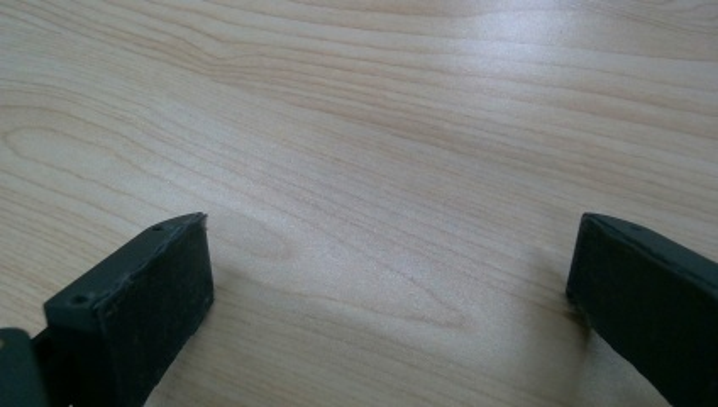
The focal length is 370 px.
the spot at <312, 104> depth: 5.8 in
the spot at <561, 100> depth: 5.6 in
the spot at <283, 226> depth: 5.1 in
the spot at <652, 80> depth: 5.6 in
